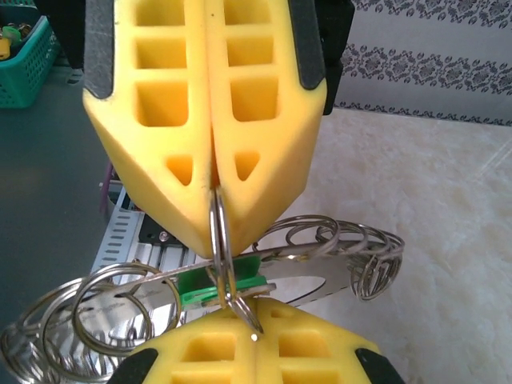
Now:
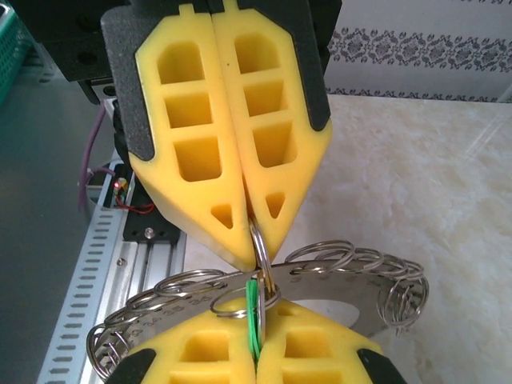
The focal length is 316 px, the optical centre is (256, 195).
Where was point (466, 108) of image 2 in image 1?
[480, 131]
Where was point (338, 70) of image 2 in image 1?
[354, 85]
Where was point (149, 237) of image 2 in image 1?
[163, 240]
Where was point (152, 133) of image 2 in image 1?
moved
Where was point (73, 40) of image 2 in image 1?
moved
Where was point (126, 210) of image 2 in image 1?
[142, 212]
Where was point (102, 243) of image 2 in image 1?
[119, 243]
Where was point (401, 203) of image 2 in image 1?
[406, 223]
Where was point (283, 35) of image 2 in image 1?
moved
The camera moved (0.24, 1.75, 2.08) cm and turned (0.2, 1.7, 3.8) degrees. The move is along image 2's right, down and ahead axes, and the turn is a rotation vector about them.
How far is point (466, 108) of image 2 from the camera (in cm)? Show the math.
Match in image 1: (480, 131)
Lens distortion: small
With the camera's turn undone = (480, 131) rotated by (-0.2, -1.7, -3.8) degrees = (461, 119)
Disparity in y = 119 - 108 = 11 px
Pixels from centre = 119 - 195 = -76 px
Depth = (focal length × move down - pixels from centre × move ahead) / disparity = (316 × 1.75 - (-76) × 2.08) / 11 = (553 - (-158.08)) / 11 = 711.08 / 11 = 64.6 cm
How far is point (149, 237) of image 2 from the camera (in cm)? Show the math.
Match in image 1: (163, 240)
Lens distortion: small
With the camera's turn undone = (163, 240) rotated by (-0.2, -1.7, -3.8) degrees = (156, 248)
Disparity in y = 248 - 237 = 11 px
Pixels from centre = 248 - 195 = 53 px
Depth = (focal length × move down - pixels from centre × move ahead) / disparity = (316 × 1.75 - 53 × 2.08) / 11 = (553 - 110.24) / 11 = 442.76 / 11 = 40.3 cm
